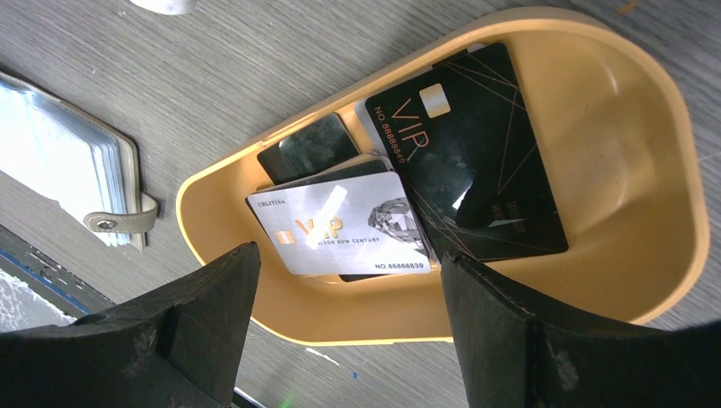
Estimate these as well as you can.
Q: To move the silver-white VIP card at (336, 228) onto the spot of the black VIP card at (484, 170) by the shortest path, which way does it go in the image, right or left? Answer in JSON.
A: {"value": "right"}
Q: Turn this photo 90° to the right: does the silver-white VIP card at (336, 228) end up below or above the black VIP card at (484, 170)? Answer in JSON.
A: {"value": "above"}
